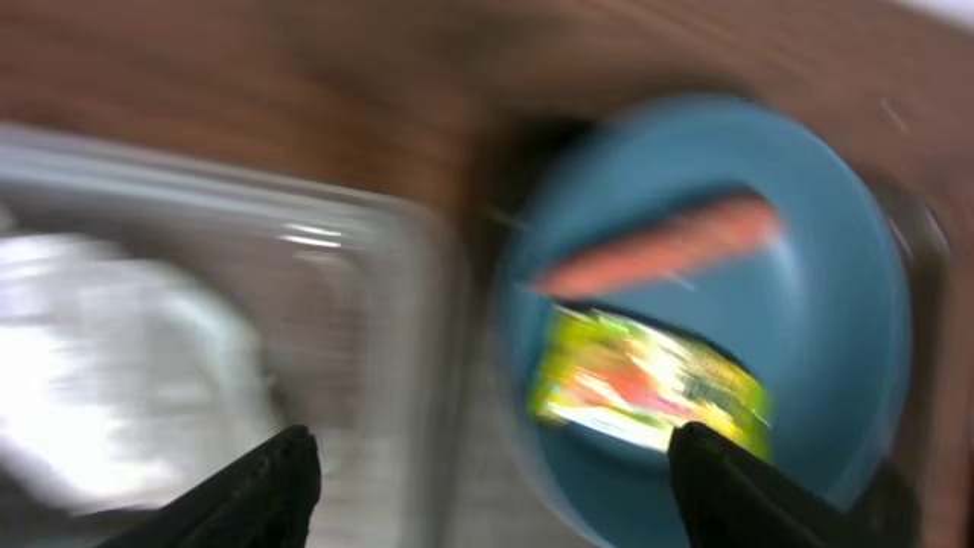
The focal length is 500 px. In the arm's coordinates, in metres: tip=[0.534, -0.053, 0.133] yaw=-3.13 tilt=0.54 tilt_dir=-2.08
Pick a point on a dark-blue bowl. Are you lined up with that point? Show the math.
Dark-blue bowl: pixel (799, 306)
Spot straight below the gripper: (403, 348)
Error right in the picture ≈ 0.206 m
Error up in the picture ≈ 0.019 m
Picture right, in the arm's axes = (cos(yaw), sin(yaw)) = (cos(-3.13), sin(-3.13)) = (-1.000, -0.012)
Picture up, in the arm's axes = (-sin(yaw), cos(yaw)) = (0.012, -1.000)
Move = error right × picture right + error up × picture up = 0.206 × (-1.000, -0.012) + 0.019 × (0.012, -1.000) = (-0.206, -0.021) m
New position = tip + move = (0.534, -0.053) + (-0.206, -0.021) = (0.328, -0.074) m
Distance to move = √((-0.206)² + (-0.021)²) = 0.207 m
Lined up (within 0.02 m)? 0.207 ≥ 0.02, so no
